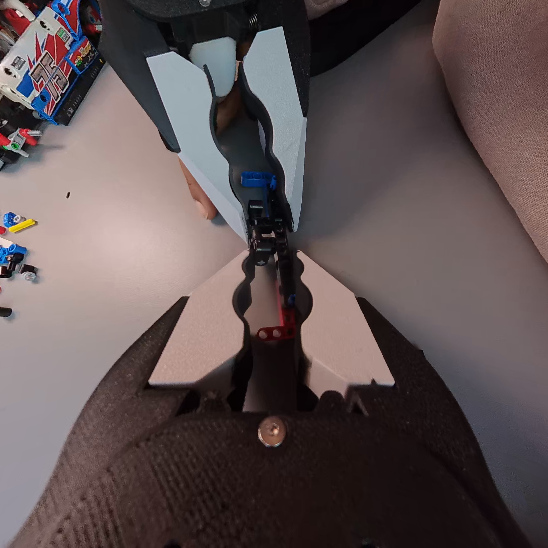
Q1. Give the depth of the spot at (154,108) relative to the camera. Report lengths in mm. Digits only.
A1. 113

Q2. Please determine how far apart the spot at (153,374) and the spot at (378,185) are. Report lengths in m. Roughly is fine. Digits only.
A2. 0.17

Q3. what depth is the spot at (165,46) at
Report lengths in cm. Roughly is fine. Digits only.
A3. 11

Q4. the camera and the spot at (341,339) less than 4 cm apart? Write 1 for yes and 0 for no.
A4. 0

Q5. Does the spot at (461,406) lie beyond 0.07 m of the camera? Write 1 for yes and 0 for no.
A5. 1

